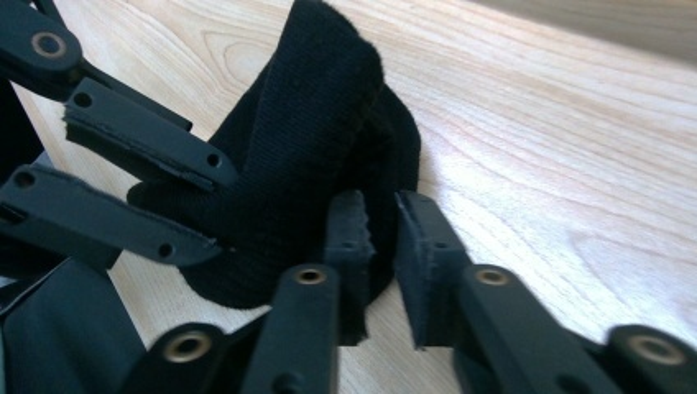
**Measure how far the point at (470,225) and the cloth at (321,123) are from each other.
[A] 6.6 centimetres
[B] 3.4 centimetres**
A

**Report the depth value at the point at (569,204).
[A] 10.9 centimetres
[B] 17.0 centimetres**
A

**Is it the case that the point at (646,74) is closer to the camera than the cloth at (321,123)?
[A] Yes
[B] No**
B

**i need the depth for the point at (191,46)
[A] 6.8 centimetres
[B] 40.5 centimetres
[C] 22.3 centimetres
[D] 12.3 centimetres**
C

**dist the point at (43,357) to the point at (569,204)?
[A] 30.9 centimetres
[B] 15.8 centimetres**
A

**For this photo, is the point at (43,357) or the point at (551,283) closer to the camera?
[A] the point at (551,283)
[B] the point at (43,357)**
A

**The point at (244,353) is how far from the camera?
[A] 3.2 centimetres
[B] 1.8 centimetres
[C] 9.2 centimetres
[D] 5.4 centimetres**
D

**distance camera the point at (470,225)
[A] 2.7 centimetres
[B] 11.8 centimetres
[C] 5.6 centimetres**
B

